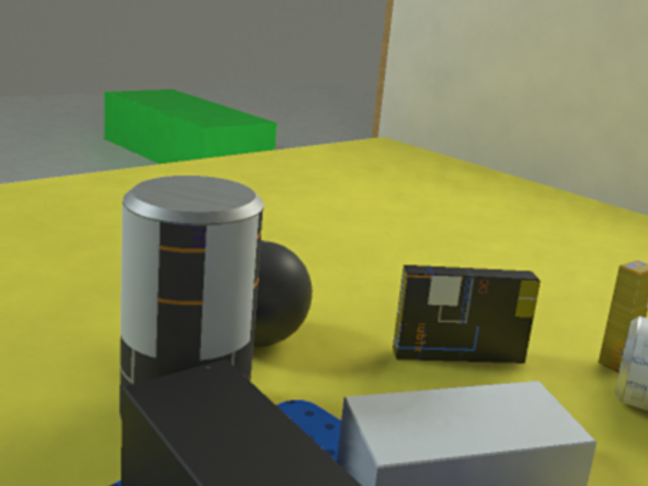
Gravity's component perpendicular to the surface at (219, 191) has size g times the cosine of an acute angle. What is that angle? 0 degrees
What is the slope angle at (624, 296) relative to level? 90 degrees
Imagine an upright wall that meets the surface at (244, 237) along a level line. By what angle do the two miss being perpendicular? 90 degrees
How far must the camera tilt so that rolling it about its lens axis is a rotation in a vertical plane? 21 degrees
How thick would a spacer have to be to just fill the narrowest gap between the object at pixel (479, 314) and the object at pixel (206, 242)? 11cm
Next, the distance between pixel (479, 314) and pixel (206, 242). 21cm
